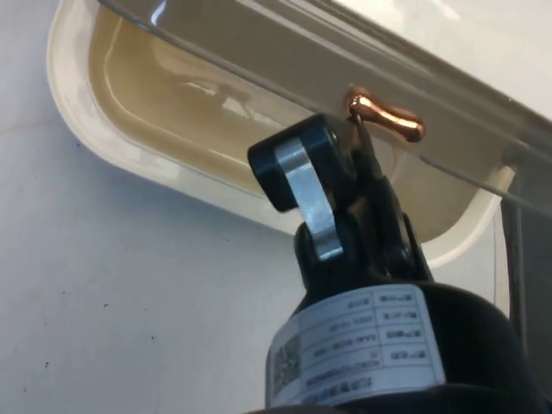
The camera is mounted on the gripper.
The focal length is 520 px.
**Measure the point at [238, 204] to the point at [433, 34], straight line. Use centimetres. Just the number.**
18.0

**Given the point at [217, 361] and the point at [156, 48], return the one closer to the camera.**
point at [156, 48]

**Figure out the depth difference between the point at [181, 284] and the closer point at [238, 204]
Use centimetres. Just the number.**
14.9

**Judging by depth only, is the point at [134, 147] nearer to the viewer than the point at [473, 247]? (yes/no)**
yes

**Estimate the camera's range to the point at [433, 34]. Use centimetres. Just the number.**
24.7

**Give me the direct distance from the point at [473, 247] to the point at [181, 284]. Use centimetres. Just the number.**
32.6

